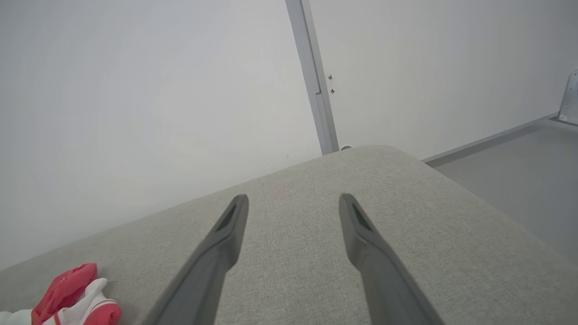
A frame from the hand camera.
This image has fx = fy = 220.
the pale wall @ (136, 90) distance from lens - 52 cm.
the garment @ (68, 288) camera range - 27 cm.
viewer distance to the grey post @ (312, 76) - 63 cm.
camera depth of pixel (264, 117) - 61 cm.
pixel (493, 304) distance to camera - 18 cm.
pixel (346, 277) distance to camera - 24 cm.
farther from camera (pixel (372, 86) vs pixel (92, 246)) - Pixel (372, 86).
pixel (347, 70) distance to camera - 64 cm.
